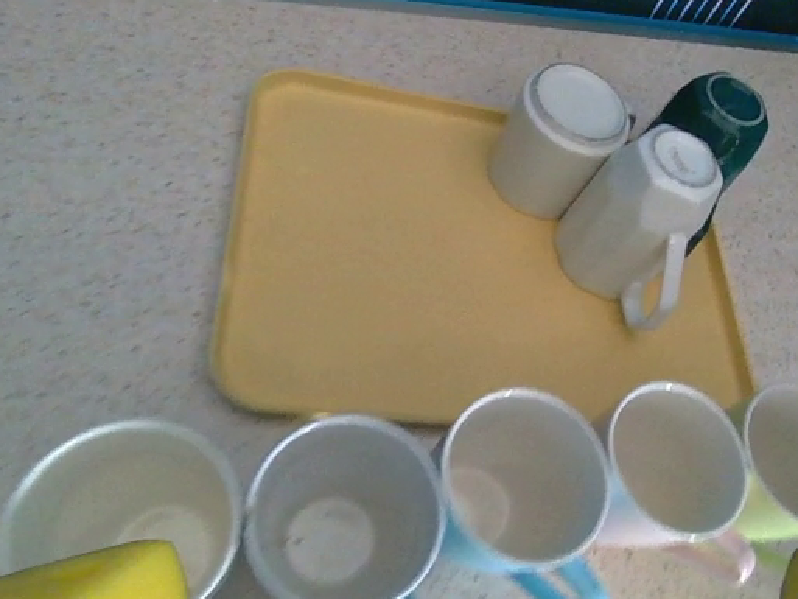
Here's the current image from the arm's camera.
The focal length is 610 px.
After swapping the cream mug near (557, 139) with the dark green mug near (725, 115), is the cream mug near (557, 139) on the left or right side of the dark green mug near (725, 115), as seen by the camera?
Right.
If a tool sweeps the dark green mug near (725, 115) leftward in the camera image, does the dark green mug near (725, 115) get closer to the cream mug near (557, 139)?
Yes.
